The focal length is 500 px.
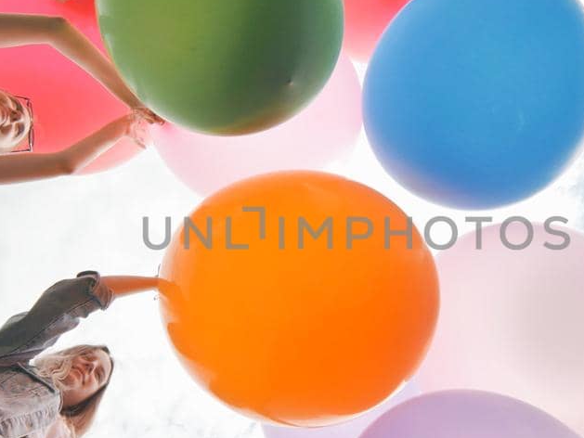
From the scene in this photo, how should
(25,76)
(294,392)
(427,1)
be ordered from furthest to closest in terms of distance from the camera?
(25,76) → (427,1) → (294,392)

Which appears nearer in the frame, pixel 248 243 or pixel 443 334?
pixel 248 243

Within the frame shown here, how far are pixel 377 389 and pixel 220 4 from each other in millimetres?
1113

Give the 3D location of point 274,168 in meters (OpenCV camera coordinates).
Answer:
(-0.05, -0.20, 2.09)

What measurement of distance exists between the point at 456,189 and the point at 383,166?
12.0 inches

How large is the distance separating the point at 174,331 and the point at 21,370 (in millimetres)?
426

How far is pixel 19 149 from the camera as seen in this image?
1875 millimetres

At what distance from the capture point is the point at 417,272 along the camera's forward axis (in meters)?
1.41

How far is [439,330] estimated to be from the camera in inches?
71.4

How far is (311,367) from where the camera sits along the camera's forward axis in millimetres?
1326

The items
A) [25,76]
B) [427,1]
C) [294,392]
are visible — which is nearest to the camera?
[294,392]

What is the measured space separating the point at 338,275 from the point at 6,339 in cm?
101

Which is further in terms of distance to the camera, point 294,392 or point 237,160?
point 237,160

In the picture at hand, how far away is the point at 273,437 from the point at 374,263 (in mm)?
1107

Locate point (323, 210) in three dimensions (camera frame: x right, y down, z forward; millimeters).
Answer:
(104, -23, 1404)

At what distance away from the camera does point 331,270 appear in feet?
4.32

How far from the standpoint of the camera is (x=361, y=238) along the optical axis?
54.0 inches

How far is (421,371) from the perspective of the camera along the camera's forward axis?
6.25ft

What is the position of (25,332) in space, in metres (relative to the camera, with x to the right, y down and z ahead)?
(-0.77, 0.34, 1.60)

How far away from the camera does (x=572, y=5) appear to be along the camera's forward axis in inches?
59.7

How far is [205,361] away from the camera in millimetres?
1449

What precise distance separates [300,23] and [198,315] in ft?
2.72

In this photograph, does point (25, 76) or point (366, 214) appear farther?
point (25, 76)
